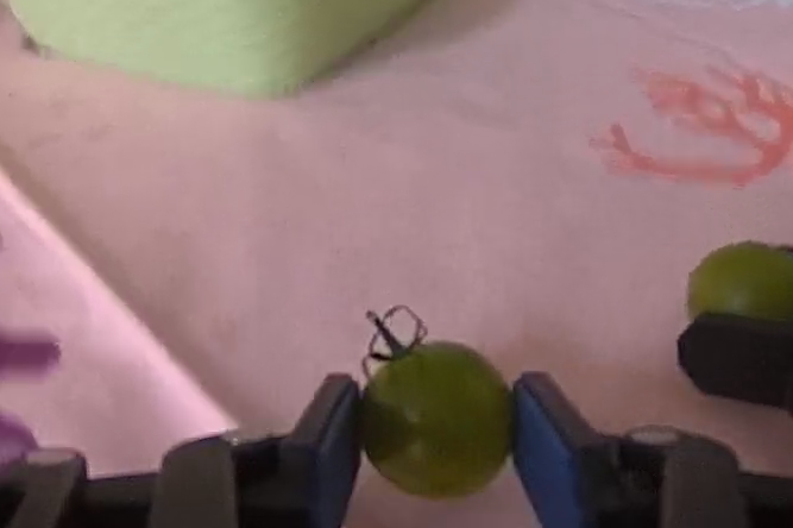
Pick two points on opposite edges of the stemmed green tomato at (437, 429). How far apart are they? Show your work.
Actual size ≈ 2.6 cm
Endpoints: (437, 341), (437, 500)
Size in pixels = 500 - 341 = 159 px
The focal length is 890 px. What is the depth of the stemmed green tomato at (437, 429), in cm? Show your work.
Distance from the camera = focal length · actual size / size in pixels = 890 · 2.6 / 159 = 14.6 cm
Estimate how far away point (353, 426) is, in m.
0.135
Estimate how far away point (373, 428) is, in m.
0.140
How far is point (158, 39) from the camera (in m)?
0.276
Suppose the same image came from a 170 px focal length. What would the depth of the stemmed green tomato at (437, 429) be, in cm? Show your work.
Distance from the camera = focal length · actual size / size in pixels = 170 · 2.6 / 159 = 2.8 cm
